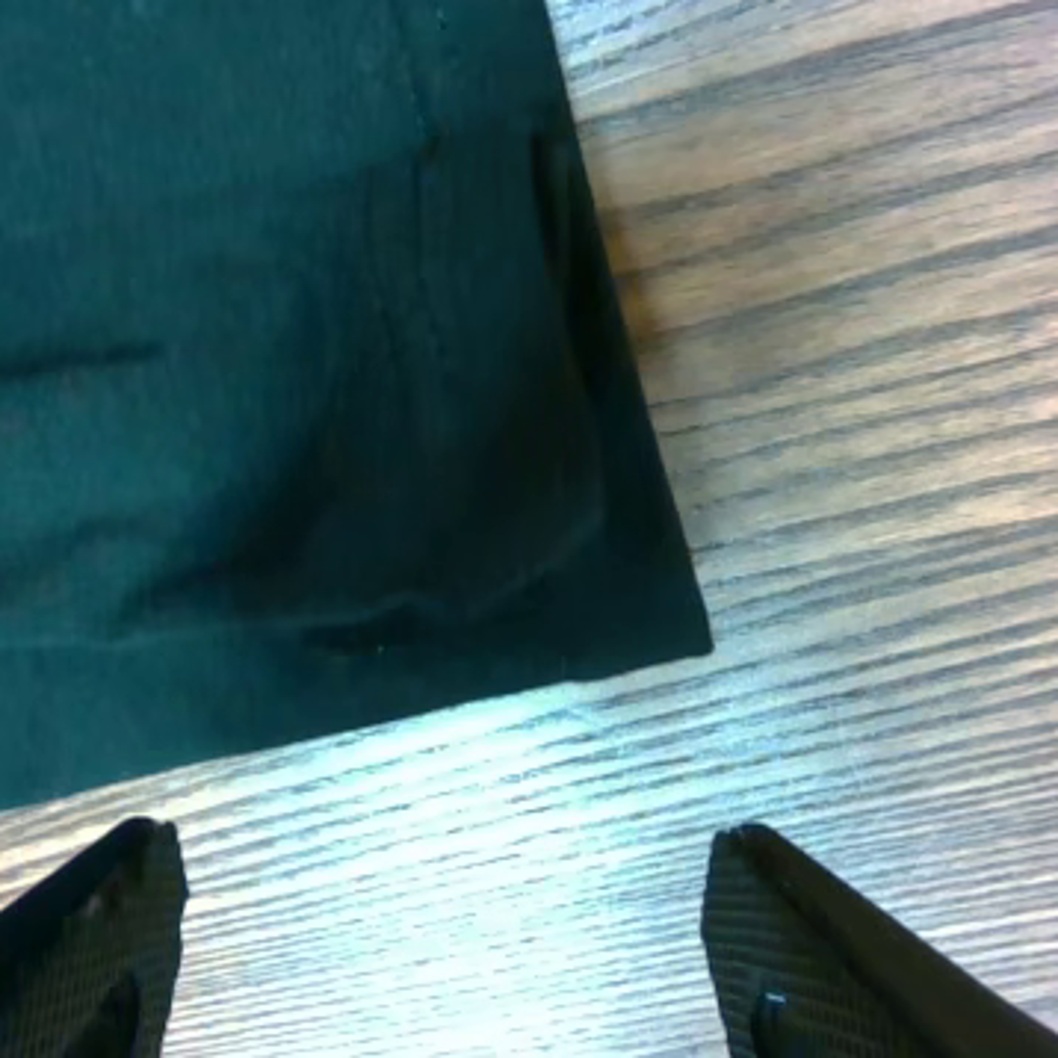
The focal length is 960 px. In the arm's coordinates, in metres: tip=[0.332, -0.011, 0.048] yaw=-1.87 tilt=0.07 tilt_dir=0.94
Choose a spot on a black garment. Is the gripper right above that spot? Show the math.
Black garment: pixel (84, 456)
Where the gripper would land: (464, 611)
Offset right in the picture: about -0.057 m
Offset up in the picture: about 0.022 m
Picture right, in the arm's axes = (cos(yaw), sin(yaw)) = (cos(-1.87), sin(-1.87)) = (-0.295, -0.956)
Picture up, in the arm's axes = (-sin(yaw), cos(yaw)) = (0.956, -0.295)
Move = offset right * picture right + offset up * picture up = -0.057 * (-0.295, -0.956) + 0.022 * (0.956, -0.295) = (0.038, 0.048) m
Goal = tip + move = (0.332, -0.011) + (0.038, 0.048) = (0.370, 0.037) m
Length of the move = sqrt(0.038^2 + 0.048^2) = 0.061 m
Lined up (within 0.02 m)? 0.061 >= 0.02, so no
